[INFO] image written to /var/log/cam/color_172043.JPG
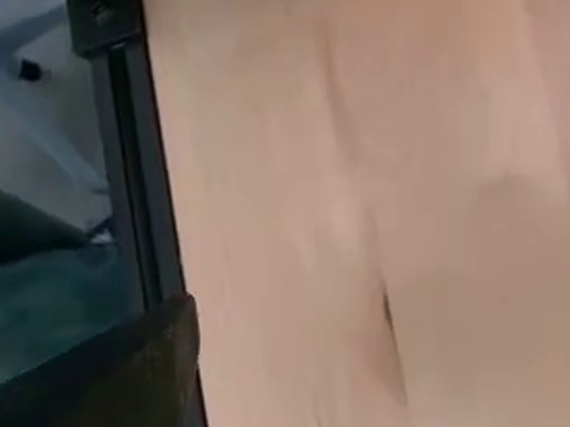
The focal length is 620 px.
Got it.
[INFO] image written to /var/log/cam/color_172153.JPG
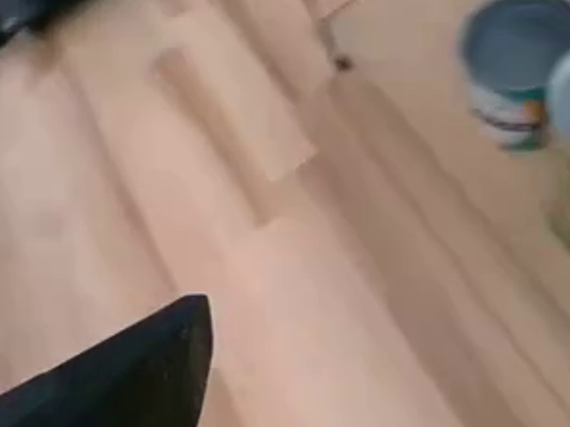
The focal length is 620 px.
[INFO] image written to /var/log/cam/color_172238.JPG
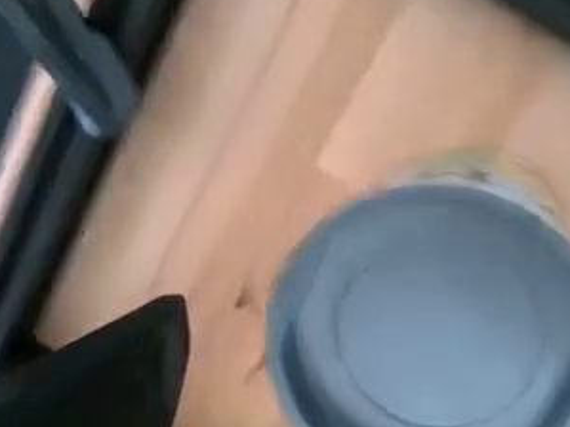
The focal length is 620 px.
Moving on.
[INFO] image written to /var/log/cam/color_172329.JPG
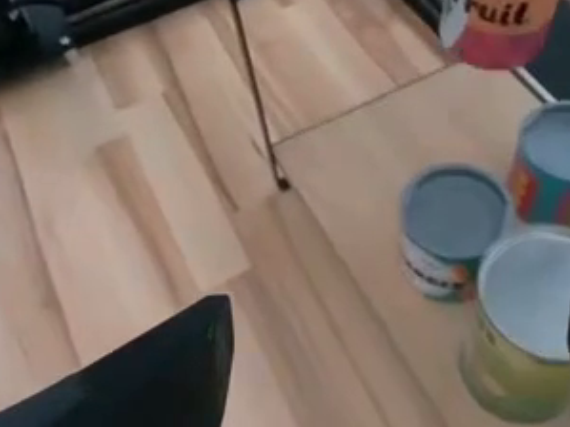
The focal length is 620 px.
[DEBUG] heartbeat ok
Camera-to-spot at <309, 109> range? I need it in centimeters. ~54.4 cm.
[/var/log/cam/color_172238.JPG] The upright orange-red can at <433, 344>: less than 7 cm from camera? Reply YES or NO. NO.
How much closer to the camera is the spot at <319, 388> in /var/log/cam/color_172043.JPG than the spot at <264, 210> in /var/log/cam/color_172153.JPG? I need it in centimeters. 27.6 cm.
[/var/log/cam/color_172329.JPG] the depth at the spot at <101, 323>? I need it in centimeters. ~45.7 cm.
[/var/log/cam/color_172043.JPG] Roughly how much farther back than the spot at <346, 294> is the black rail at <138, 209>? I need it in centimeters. ~2.9 cm.
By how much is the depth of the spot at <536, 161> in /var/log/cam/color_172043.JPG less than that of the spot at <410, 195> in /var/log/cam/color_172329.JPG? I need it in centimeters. 22.1 cm.
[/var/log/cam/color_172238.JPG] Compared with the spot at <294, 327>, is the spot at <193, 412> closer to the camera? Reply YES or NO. NO.
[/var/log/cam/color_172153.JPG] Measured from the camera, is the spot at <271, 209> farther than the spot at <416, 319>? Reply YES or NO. YES.
